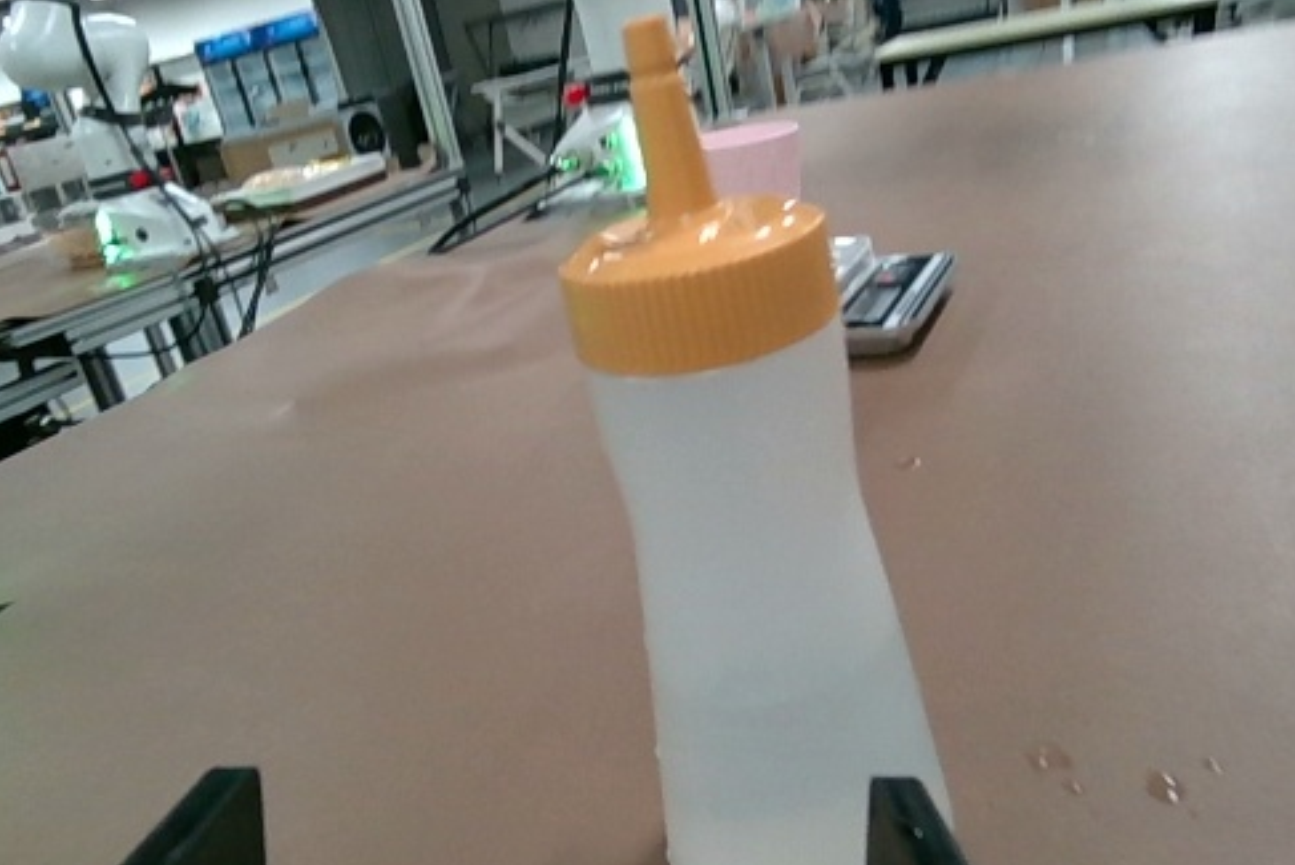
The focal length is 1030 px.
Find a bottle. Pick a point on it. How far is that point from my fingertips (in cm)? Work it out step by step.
Where the fingertips would meet: at (574, 794), depth ≈ 16.4 cm
Bottle: at (703, 302), depth ≈ 17.8 cm
Ahead = object depth − fingertip depth = 17.8 − 16.4 = 1.4 cm
Right of the fingertips ≈ 2.1 cm
Down from the fingertips ≈ -8.0 cm
Distance = √(ahead² + right² + down²) = √(1.4² + 2.1² + (-8.0)²) = 8.4 cm
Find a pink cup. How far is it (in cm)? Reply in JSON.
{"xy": [751, 155], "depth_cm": 59.3}
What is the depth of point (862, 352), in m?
0.570
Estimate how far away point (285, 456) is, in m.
0.625
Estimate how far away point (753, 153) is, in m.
0.592
